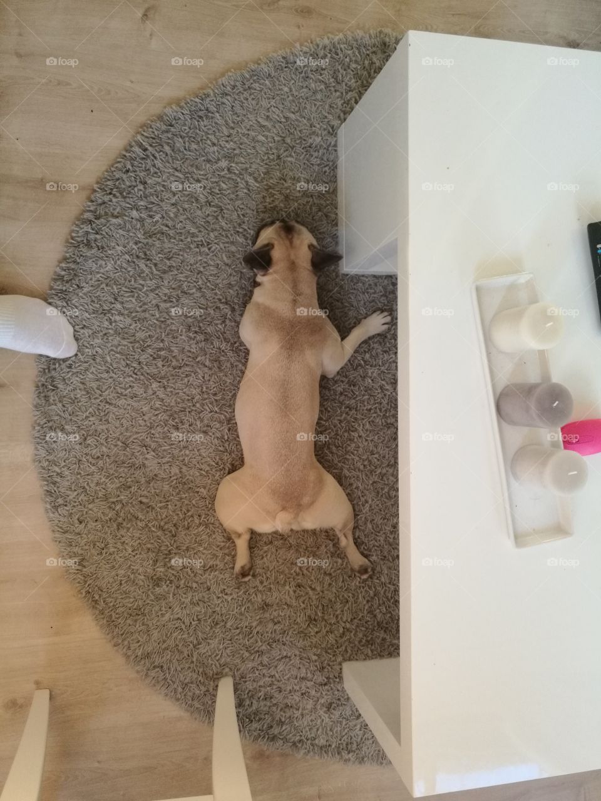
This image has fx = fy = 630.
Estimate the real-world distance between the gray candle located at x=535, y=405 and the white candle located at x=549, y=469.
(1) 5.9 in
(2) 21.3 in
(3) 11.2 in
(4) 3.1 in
(4)
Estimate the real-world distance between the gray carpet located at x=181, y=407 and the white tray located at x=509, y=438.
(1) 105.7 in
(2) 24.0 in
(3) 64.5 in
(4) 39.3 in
(2)
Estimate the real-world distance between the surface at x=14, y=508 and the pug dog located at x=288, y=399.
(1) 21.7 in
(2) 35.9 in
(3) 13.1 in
(1)
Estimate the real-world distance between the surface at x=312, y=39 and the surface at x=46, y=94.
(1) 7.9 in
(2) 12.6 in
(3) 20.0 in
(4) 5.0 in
(3)
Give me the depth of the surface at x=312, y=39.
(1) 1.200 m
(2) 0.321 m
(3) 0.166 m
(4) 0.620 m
(1)
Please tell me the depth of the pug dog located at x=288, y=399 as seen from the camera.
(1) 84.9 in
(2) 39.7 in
(2)
